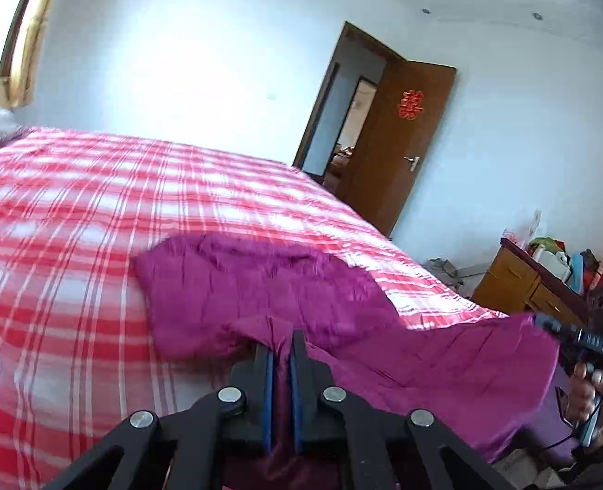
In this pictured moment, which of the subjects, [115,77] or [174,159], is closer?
[174,159]

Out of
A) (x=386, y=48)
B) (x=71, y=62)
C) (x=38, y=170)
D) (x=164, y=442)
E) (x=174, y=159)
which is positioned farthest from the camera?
(x=386, y=48)

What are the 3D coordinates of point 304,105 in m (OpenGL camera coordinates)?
(0.056, 1.339, -2.516)

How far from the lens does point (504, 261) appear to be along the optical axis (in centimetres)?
136.2

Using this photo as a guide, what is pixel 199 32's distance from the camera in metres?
1.782

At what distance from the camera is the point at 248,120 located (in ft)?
7.810

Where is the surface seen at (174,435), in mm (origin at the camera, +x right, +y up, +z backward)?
(-35, -54, -62)

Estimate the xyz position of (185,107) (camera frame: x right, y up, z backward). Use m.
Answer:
(-0.943, 1.179, -2.076)

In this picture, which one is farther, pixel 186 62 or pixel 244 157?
pixel 186 62

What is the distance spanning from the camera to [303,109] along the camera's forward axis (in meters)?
2.532

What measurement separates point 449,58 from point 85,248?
3223 millimetres

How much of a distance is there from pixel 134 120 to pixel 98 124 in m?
0.324

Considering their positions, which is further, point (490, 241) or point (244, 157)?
point (490, 241)

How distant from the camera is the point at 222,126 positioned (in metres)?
2.308

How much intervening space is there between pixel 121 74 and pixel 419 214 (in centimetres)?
291.0

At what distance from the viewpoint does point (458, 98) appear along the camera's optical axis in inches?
84.75

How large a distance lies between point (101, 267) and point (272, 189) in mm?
801

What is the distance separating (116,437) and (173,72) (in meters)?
2.545

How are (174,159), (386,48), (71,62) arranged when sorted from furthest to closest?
(386,48)
(71,62)
(174,159)

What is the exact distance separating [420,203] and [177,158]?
222.5 cm

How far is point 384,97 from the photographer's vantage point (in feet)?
9.164

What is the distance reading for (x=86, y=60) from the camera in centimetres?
144.1

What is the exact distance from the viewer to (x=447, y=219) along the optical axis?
2330 mm
